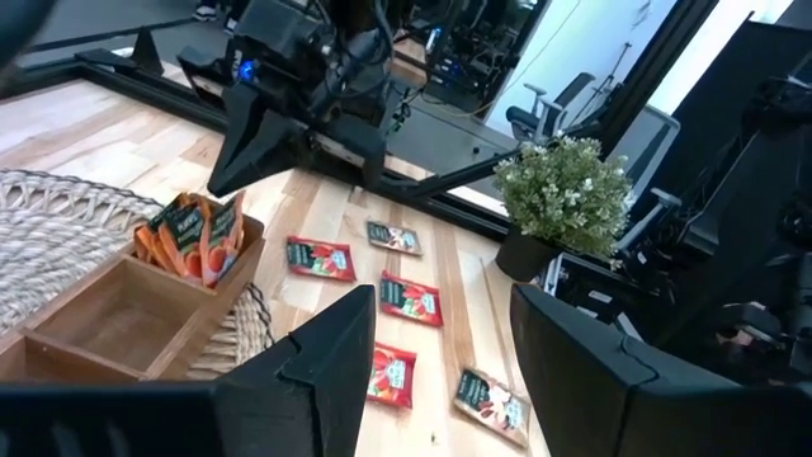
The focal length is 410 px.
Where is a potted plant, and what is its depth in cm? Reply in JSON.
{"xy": [565, 189], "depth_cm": 52.5}
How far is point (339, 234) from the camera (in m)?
0.53
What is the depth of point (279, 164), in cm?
33.6
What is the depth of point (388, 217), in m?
0.62
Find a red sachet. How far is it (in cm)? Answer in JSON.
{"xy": [387, 391], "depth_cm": 35.1}
